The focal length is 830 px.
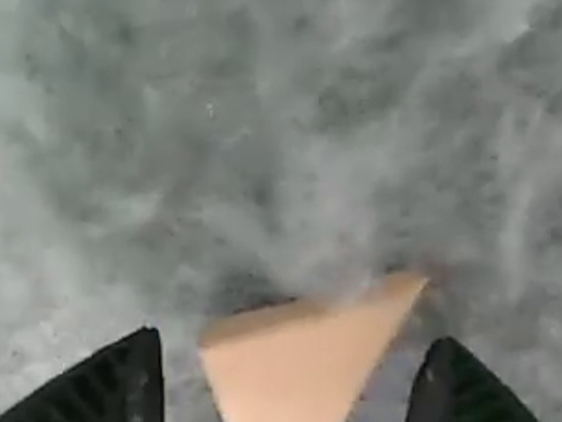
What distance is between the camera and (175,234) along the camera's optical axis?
0.124 m

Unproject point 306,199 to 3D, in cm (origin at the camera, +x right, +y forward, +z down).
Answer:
(0.4, 12.2, -0.2)

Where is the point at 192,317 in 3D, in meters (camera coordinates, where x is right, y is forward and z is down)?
(-0.014, 0.129, 0.017)

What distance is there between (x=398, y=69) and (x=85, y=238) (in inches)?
2.07

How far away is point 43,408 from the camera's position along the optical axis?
10.5 cm

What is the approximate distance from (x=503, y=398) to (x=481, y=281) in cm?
2.0

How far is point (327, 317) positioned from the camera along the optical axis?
0.125m

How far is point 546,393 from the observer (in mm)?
131

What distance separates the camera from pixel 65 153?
0.121 metres

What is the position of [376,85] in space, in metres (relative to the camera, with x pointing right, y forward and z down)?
(0.013, 0.116, -0.017)

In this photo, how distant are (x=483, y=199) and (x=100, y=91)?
0.057 metres

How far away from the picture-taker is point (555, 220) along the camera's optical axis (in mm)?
122

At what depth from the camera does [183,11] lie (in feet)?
0.374

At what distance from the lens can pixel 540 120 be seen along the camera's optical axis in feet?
0.386

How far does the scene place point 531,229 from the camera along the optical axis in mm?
123

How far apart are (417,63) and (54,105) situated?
0.052m

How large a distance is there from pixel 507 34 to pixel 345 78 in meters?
0.022

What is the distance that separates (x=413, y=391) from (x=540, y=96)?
0.156 feet
